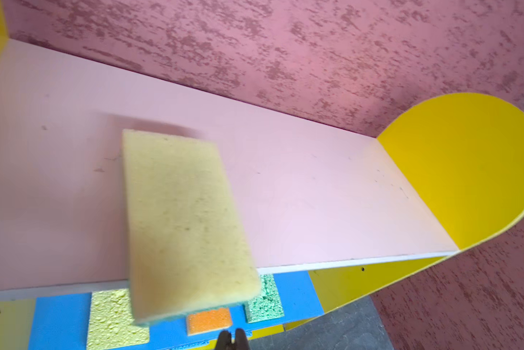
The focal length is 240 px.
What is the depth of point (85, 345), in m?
0.32
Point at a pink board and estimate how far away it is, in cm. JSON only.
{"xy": [19, 231], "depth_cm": 12.5}
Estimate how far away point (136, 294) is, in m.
0.12
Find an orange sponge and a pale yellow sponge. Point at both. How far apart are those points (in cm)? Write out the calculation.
Orange sponge: pixel (204, 322), depth ≈ 37.9 cm
Pale yellow sponge: pixel (190, 263), depth ≈ 13.1 cm
Gap across the image ≈ 14.4 cm
Depth gap = 37.9 − 13.1 = 24.8 cm
Total distance = √(gap across the image² + depth gap²) = √(14.4² + 24.8²) = 28.7 cm
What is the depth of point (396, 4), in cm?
30.0
